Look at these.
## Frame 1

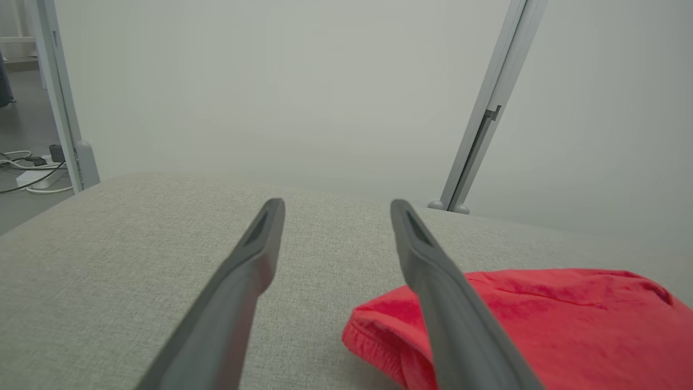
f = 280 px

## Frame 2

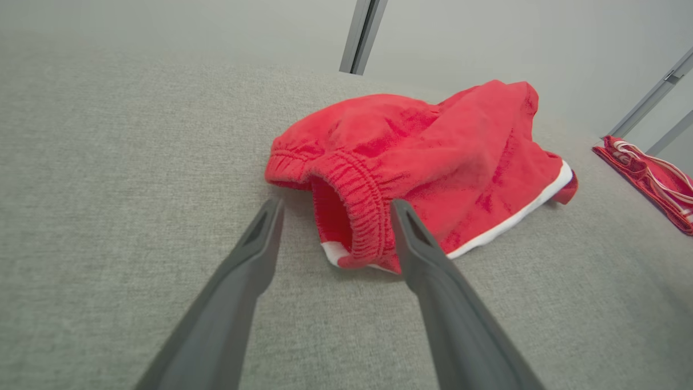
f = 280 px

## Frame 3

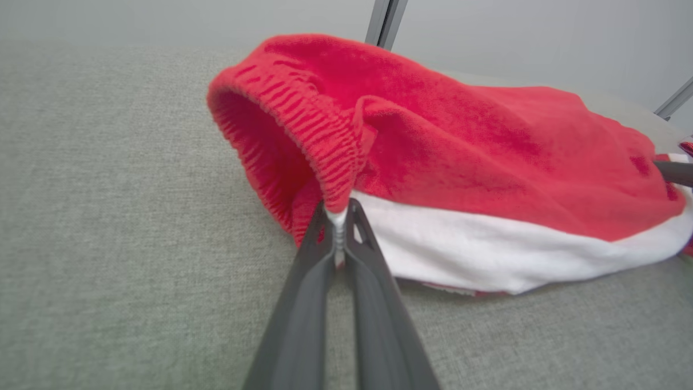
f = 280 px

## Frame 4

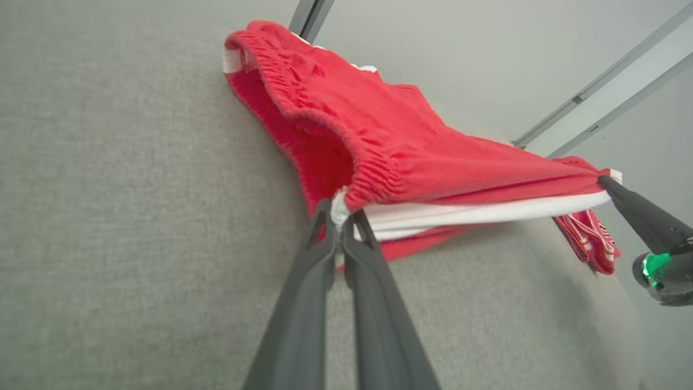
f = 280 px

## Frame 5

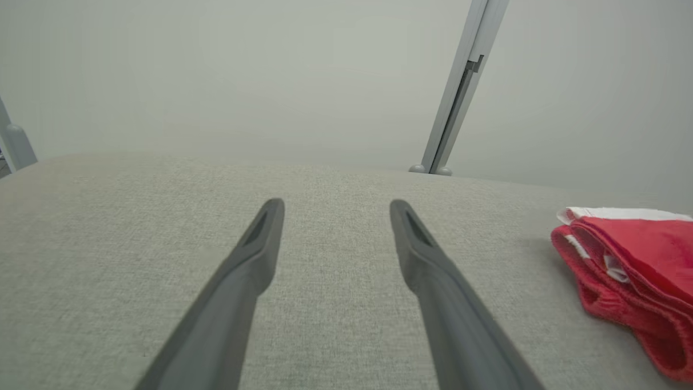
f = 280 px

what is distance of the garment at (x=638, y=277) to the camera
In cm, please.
18.5
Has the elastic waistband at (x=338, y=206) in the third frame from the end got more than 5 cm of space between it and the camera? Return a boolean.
true
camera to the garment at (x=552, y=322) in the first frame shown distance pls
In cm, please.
19.9
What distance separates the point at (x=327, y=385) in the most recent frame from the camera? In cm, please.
15.1
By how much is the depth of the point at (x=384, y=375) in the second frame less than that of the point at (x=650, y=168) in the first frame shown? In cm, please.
53.6
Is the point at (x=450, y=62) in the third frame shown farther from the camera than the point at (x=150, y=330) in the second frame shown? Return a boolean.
true
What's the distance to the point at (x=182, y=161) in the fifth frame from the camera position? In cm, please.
35.0
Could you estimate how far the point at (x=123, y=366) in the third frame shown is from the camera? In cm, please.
9.1
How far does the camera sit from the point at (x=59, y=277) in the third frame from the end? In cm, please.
10.4
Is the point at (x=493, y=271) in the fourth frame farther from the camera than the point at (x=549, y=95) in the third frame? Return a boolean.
true
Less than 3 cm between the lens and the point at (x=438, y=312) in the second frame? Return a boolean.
false
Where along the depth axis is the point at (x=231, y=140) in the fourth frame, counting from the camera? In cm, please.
18.0
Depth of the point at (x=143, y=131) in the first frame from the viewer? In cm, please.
71.6
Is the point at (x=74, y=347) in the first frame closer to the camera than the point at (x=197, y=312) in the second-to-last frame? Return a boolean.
false
